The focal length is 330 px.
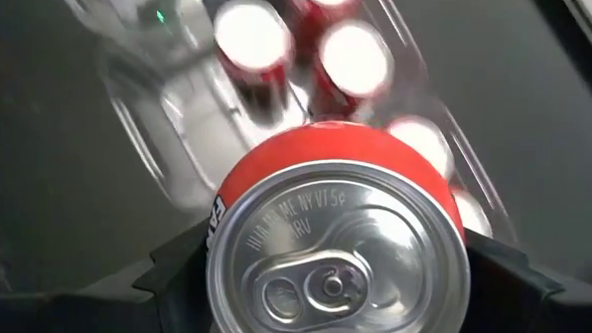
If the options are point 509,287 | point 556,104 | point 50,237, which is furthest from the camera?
point 556,104

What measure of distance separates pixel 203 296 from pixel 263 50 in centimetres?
22.3

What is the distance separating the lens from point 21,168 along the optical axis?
1.218 ft

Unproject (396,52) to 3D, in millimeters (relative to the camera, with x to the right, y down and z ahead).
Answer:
(124, -141, 404)

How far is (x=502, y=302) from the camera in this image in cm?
6.7

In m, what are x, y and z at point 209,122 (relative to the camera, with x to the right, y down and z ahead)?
(-0.102, -0.052, 0.385)

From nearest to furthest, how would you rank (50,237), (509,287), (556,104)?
(509,287) → (50,237) → (556,104)

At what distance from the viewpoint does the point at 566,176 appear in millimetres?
402

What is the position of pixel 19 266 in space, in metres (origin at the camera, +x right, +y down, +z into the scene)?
(-0.313, 0.113, 0.364)

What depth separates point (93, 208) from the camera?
0.37 metres

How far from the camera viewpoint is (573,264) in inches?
15.52

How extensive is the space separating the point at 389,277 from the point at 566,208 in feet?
1.48

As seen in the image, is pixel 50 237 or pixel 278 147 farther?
pixel 50 237

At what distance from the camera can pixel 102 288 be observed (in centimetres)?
5.6

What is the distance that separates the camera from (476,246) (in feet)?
0.26

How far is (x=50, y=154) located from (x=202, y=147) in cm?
17.6

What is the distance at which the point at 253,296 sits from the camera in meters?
0.07

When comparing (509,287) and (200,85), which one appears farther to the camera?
(200,85)

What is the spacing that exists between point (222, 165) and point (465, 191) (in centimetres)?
29.4

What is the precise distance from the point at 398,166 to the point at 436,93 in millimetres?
373

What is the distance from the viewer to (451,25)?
16.12 inches

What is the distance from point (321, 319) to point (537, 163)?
440mm

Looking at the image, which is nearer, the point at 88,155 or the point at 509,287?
the point at 509,287
